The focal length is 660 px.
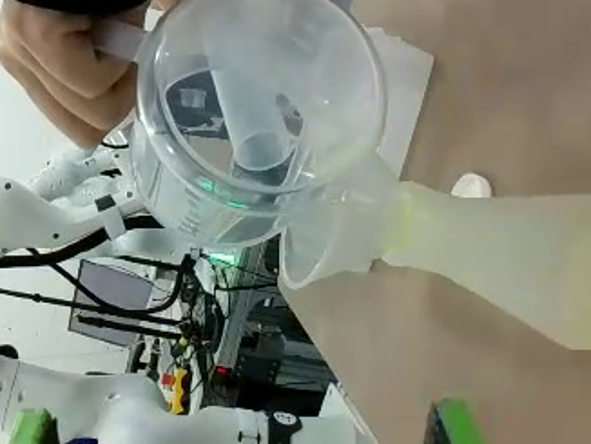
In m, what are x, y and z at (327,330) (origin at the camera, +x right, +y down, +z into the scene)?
(0.044, 0.146, 0.874)

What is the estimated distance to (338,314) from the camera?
0.852 metres

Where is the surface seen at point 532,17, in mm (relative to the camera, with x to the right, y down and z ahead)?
(221, -187, 560)

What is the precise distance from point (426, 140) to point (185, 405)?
1.616m

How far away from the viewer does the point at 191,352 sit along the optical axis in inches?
88.69

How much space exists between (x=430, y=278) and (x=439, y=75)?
23.2 centimetres

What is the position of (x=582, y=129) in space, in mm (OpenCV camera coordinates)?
(223, -71, 471)

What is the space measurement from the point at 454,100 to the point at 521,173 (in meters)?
0.158

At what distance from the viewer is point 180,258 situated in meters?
2.038

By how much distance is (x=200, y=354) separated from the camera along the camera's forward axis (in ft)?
7.168

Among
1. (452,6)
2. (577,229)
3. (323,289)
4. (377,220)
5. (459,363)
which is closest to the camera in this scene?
(377,220)

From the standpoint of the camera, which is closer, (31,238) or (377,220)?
(377,220)

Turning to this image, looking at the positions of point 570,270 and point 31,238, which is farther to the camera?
point 31,238

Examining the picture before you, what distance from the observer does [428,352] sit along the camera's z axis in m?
0.616

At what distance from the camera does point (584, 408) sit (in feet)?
1.331

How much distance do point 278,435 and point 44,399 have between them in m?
0.347

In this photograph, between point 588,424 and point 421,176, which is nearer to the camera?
point 588,424

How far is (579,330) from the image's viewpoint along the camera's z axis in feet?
1.274

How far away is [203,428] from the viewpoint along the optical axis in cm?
90.6

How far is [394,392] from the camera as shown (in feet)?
2.162

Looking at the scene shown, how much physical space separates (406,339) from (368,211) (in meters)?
0.354

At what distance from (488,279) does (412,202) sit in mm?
67

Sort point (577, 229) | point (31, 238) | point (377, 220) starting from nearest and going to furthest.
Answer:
point (377, 220) < point (577, 229) < point (31, 238)
